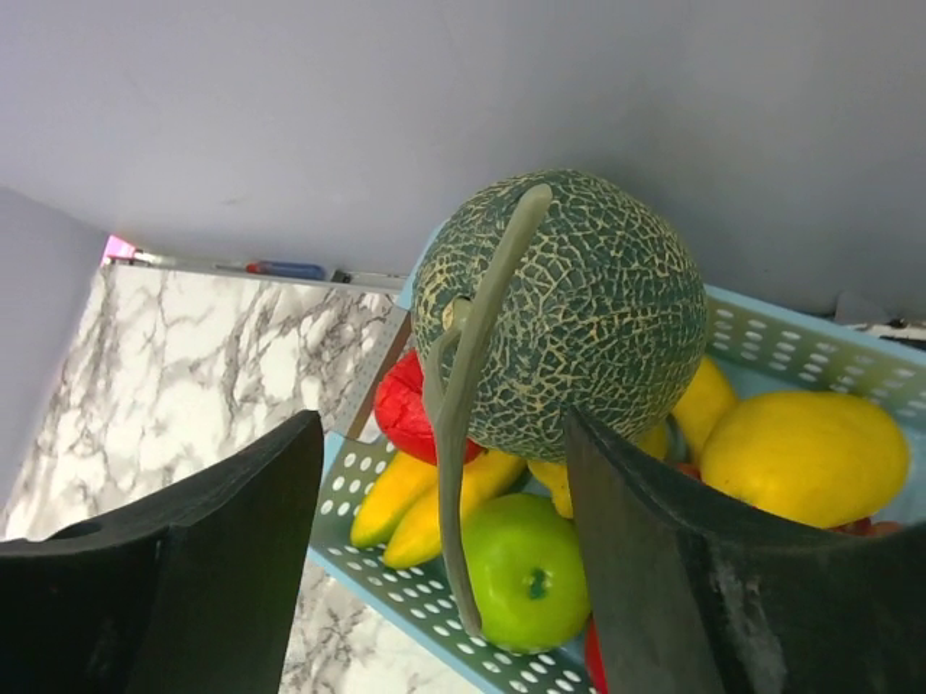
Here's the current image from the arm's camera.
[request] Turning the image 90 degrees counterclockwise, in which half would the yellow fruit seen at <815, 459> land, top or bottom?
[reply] Top.
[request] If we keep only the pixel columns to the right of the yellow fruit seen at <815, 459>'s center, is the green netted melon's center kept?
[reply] No.
